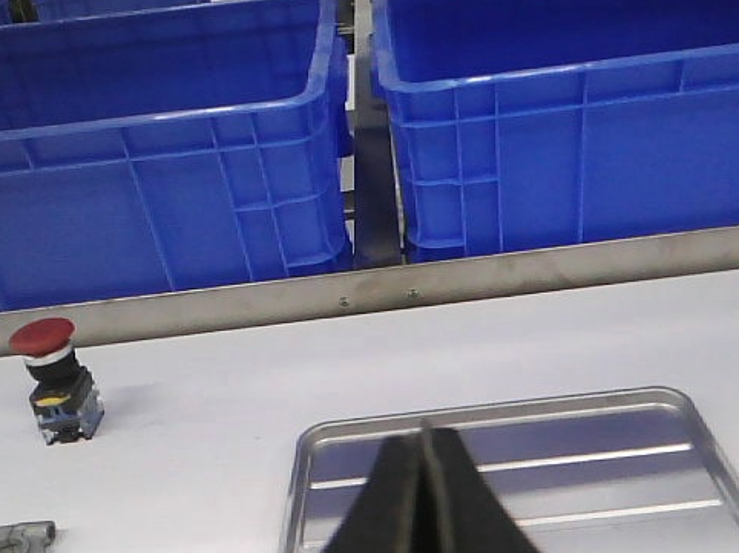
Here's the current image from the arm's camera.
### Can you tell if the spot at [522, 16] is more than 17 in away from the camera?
yes

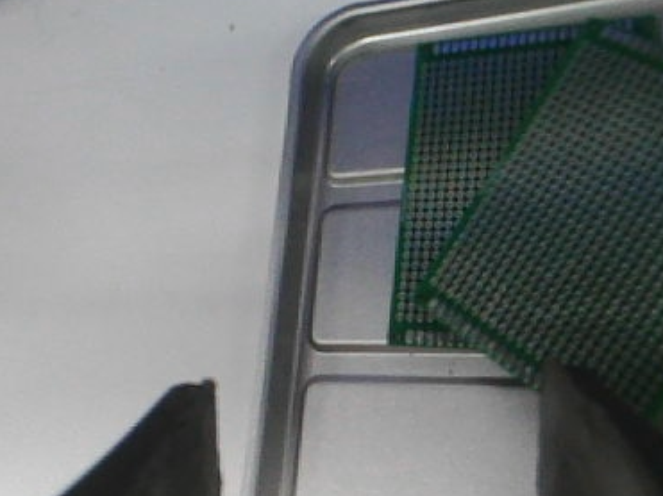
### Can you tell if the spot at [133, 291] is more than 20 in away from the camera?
no

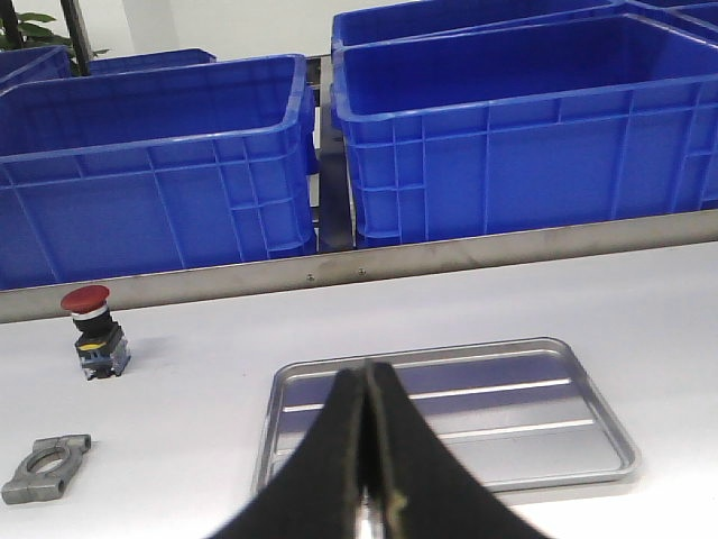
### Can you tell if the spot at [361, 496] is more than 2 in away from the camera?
yes

